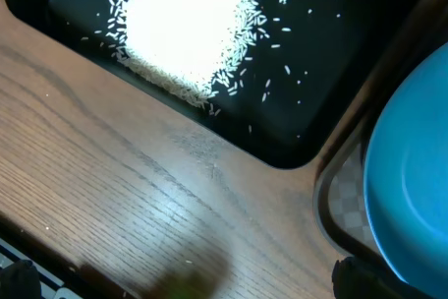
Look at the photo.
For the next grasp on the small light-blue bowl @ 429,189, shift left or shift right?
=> right
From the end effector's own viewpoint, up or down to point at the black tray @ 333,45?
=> up
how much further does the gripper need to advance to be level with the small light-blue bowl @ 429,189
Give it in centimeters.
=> 13.7 cm
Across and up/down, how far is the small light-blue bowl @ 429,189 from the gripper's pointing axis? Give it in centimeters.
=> right: 18.7 cm and down: 5.0 cm
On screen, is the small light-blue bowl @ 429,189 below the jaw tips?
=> no
